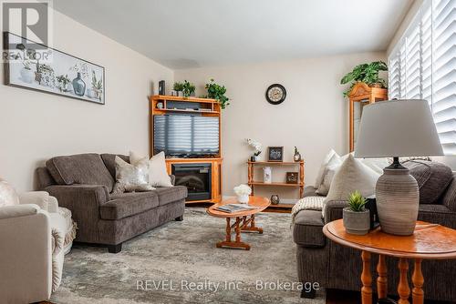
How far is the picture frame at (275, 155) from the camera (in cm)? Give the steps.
Endpoints: (267, 154), (283, 154)
Physical size ≈ 26.9 cm
Size in the image = 283 − 267 = 16 px
Focal length ≈ 310 px
Distance = focal length × physical size / size in the image = 310 × 26.9 / 16 = 521.2 cm
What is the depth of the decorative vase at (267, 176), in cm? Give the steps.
Endpoints: (267, 166), (267, 183)
Physical size ≈ 29.4 cm
Size in the image = 183 − 166 = 17 px
Distance = focal length × physical size / size in the image = 310 × 29.4 / 17 = 536.1 cm
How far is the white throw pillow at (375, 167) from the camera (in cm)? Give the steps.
Endpoints: (360, 158), (382, 173)
Physical size ≈ 21.5 cm
Size in the image = √((382 − 360)² + (173 − 158)²) = 27 px
Distance = focal length × physical size / size in the image = 310 × 21.5 / 27 = 246.9 cm
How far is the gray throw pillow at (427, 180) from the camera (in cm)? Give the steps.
Endpoints: (409, 172), (452, 172)
Physical size ≈ 25.7 cm
Size in the image = 452 − 409 = 43 px
Distance = focal length × physical size / size in the image = 310 × 25.7 / 43 = 185.3 cm
